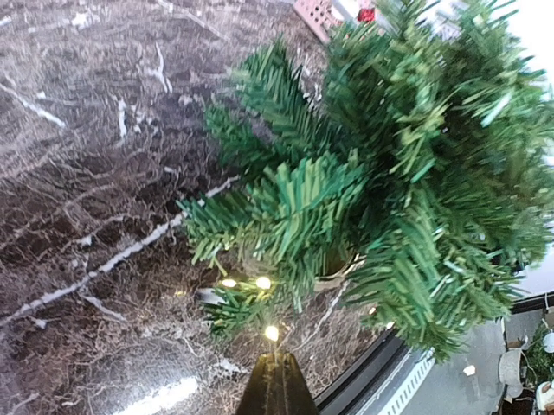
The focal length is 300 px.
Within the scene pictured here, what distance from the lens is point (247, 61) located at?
0.16 metres

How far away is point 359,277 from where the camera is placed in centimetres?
12.4

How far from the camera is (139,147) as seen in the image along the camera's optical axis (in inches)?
9.38

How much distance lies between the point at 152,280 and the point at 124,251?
0.103ft

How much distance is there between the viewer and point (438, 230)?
13.4cm

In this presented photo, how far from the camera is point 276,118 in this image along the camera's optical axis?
0.17 metres

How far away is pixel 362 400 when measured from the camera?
0.28 m

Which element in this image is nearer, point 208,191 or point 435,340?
point 435,340

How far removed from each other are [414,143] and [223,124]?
0.308 feet

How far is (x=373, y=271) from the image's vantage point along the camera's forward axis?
0.12 m

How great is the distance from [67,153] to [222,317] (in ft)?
0.59

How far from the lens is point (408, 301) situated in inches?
4.17

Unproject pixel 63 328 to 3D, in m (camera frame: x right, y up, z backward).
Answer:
(-0.145, -0.085, -0.162)

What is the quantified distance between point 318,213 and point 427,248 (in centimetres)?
5.2

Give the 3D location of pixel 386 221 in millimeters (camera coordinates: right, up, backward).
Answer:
(57, -6, -138)

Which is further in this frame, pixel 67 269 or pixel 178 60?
pixel 178 60
